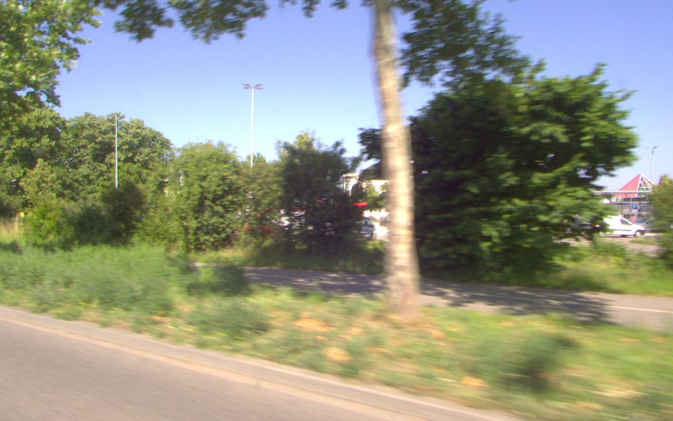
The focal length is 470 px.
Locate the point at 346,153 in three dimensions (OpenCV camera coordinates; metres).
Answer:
(0.32, -1.82, 15.62)

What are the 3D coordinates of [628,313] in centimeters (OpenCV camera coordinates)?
(480, 163, 774)

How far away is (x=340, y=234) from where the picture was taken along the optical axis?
15397 millimetres

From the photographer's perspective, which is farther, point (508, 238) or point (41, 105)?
point (41, 105)

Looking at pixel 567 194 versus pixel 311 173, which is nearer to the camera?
pixel 567 194

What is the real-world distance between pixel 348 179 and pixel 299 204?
186 centimetres

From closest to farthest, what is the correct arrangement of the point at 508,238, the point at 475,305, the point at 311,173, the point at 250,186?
the point at 475,305
the point at 508,238
the point at 311,173
the point at 250,186

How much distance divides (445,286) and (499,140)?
148 inches

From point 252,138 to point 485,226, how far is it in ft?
109

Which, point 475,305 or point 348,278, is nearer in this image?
point 475,305

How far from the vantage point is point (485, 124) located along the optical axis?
10898 millimetres

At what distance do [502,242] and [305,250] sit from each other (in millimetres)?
7246

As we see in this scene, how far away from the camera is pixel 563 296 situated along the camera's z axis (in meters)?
9.39

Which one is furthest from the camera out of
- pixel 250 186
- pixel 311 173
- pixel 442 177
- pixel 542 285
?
pixel 250 186

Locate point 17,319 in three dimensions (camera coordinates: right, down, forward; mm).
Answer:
(-4858, 1591, 6953)

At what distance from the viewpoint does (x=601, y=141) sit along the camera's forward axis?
11.5 m

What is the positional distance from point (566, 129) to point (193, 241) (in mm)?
13154

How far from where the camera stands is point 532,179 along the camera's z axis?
1334cm

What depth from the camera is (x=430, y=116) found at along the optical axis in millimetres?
12951

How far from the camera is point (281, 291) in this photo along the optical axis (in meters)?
8.71

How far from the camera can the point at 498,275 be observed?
1124cm

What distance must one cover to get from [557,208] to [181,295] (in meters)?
9.36

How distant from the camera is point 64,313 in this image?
653cm
